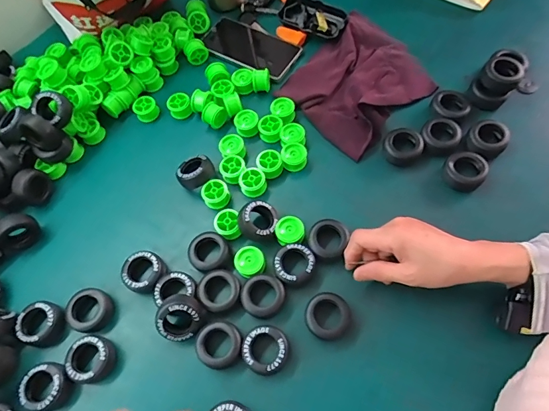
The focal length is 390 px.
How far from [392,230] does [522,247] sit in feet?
0.413

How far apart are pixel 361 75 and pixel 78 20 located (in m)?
0.424

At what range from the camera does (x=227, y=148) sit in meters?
0.530

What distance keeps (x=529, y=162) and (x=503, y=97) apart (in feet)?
0.323

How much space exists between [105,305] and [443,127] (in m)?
0.480

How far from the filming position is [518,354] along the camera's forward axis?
383mm

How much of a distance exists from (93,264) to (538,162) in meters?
0.571

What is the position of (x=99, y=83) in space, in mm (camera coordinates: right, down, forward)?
(-257, -178, 567)

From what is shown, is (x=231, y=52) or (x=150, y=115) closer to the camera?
(x=150, y=115)

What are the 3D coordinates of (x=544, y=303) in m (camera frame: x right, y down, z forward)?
(0.261, 0.095, 0.375)

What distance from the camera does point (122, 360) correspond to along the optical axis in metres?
0.442

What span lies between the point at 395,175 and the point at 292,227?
0.154 m

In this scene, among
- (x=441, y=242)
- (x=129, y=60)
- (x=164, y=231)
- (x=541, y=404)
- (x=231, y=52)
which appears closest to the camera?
(x=541, y=404)

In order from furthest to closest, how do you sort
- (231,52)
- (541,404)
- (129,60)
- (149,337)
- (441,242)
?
(231,52) > (129,60) > (149,337) > (441,242) > (541,404)

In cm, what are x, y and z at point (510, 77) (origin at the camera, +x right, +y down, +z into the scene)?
(30.7, -16.7, 50.3)

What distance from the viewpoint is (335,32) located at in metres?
0.598

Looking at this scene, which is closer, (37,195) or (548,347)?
(548,347)

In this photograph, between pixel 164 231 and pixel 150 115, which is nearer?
pixel 164 231

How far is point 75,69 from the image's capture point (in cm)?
55.9

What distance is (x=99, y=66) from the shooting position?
1.849 ft

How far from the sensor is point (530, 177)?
1.557 feet

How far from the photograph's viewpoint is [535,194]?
1.552 ft

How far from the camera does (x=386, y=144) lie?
1.655ft
